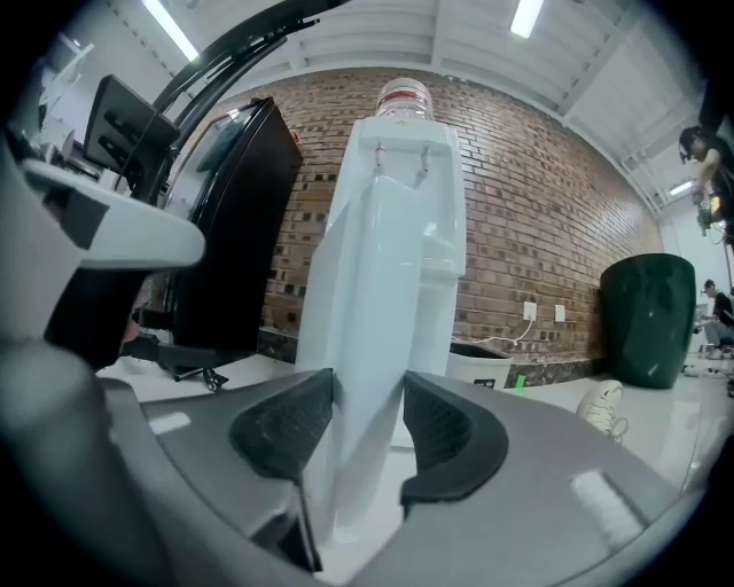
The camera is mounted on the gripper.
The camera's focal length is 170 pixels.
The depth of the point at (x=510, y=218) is 0.703 m.
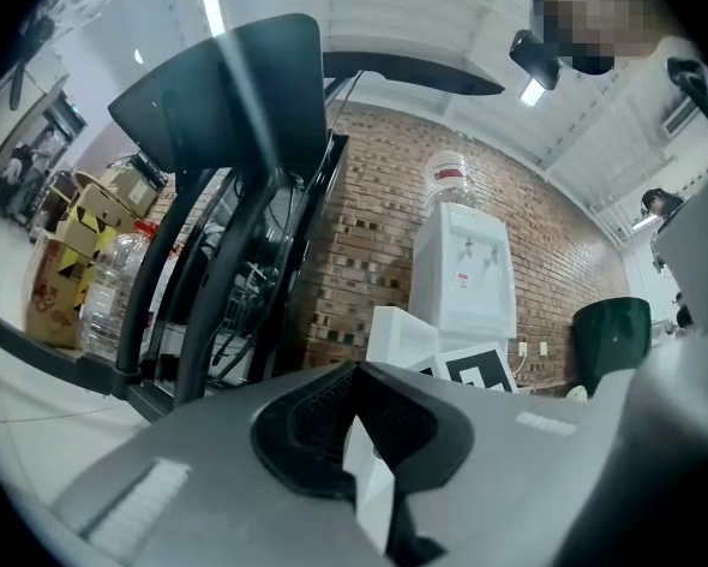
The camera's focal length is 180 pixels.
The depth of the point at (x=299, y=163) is 0.282 m.
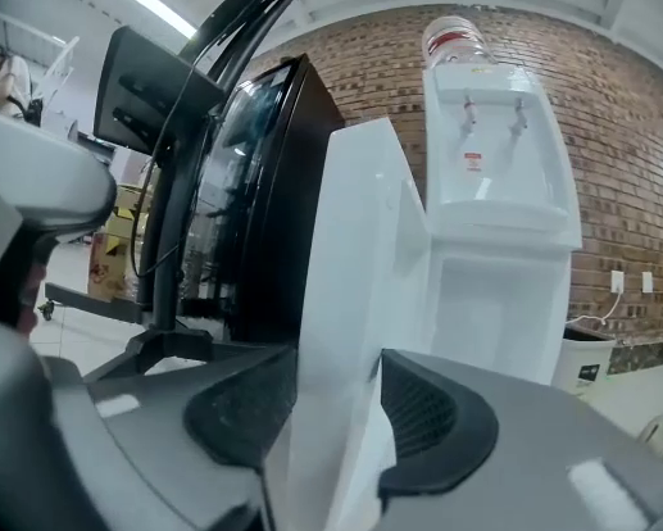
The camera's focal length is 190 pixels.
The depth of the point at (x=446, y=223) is 0.288 m.
